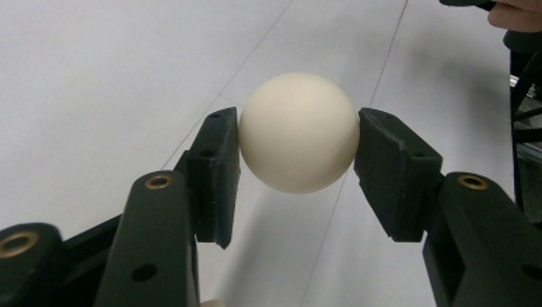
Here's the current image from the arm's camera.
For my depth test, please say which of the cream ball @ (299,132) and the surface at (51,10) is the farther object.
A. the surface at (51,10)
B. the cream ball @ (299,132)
A. the surface at (51,10)

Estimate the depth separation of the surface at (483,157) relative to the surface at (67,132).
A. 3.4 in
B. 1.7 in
B. 1.7 in

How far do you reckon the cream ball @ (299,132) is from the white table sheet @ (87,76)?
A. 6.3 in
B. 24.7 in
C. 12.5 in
A. 6.3 in

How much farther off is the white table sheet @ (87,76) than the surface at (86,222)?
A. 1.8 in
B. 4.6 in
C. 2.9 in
A. 1.8 in

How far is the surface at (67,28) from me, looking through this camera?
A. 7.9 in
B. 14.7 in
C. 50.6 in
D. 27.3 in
A. 7.9 in

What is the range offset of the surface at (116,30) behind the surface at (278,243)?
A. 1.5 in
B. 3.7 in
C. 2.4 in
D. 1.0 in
C. 2.4 in

